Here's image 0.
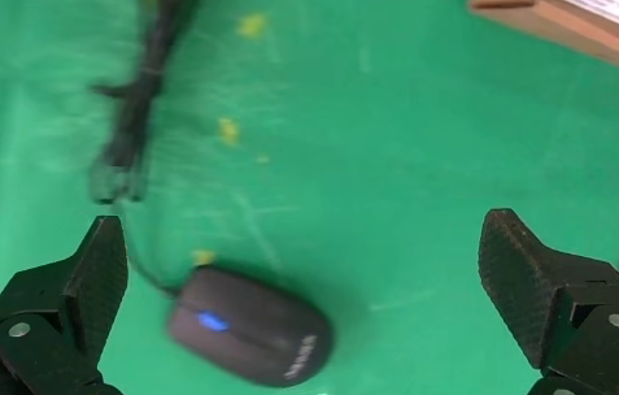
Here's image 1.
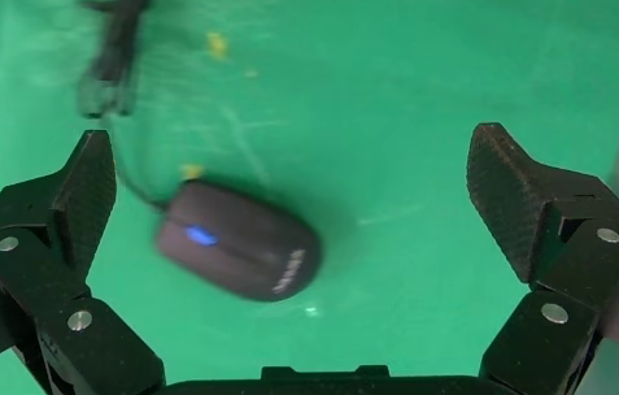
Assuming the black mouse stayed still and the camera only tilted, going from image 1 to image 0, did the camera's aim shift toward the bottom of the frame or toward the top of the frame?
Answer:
Toward the top of the frame.
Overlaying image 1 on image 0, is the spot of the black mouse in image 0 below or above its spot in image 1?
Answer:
Below.
